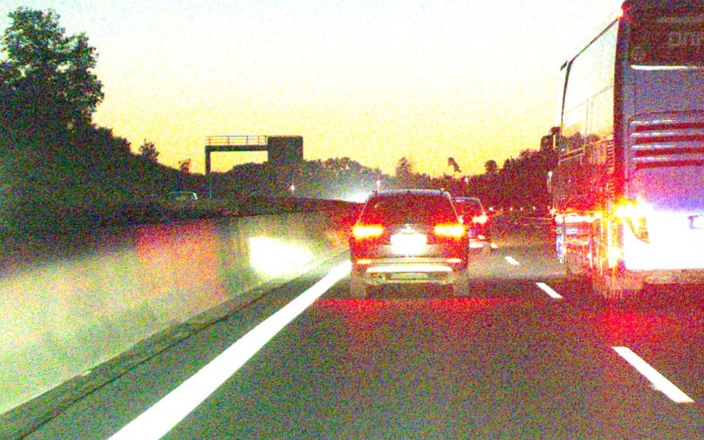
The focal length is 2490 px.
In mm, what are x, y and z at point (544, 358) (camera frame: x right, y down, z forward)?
(1765, 1264, 22804)

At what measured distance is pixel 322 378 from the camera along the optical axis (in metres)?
20.2

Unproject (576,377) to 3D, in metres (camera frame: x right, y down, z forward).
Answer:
(1.86, 1.29, 20.57)

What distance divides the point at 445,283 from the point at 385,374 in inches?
551

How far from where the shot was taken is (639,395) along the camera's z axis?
18.5 meters

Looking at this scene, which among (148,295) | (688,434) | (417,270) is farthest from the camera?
(417,270)

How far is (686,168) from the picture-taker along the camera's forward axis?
30.9 meters

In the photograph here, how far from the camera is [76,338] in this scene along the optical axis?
21.0 m

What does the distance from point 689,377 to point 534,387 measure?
145 cm

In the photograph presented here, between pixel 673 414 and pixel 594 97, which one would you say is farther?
pixel 594 97

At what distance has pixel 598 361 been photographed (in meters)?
22.1

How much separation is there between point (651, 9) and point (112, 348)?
11.2 meters

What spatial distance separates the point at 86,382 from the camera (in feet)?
66.8

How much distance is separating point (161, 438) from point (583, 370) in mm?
6451

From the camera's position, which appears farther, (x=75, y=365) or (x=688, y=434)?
(x=75, y=365)

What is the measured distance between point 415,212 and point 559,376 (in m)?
14.0

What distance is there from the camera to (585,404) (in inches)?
701

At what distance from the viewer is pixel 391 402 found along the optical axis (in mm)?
18104

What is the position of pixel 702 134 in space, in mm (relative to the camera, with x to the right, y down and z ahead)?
(4376, -1051, 30944)

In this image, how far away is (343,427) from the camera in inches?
641

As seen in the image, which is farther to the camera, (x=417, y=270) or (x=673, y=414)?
(x=417, y=270)

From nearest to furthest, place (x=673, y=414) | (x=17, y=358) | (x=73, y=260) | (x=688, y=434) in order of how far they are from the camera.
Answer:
1. (x=688, y=434)
2. (x=673, y=414)
3. (x=17, y=358)
4. (x=73, y=260)

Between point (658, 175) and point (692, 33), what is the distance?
1830mm
